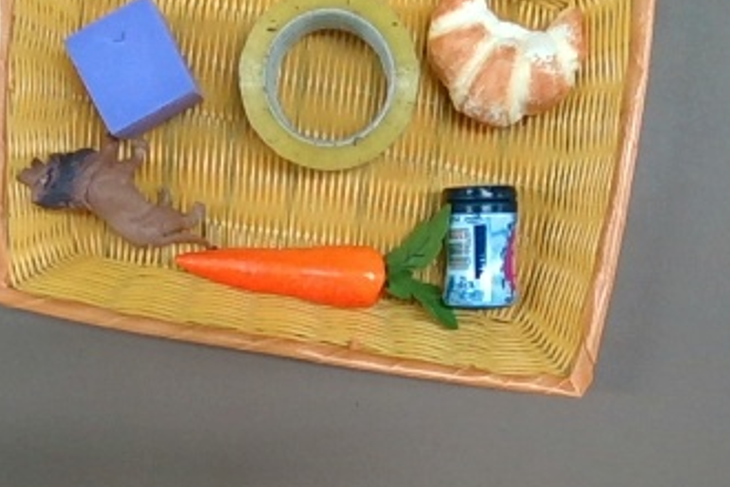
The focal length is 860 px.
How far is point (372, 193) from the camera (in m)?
0.59
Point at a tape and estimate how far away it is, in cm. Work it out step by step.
Location: (326, 7)
Endpoints: (240, 78), (419, 78)
Span in the image = 419 - 240 = 179 px
Actual span ≈ 11.2 cm
Depth = focal length · actual span / span in the image = 860 · 11.2 / 179 = 53.8 cm
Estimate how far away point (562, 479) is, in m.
0.63
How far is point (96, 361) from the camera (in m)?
0.62
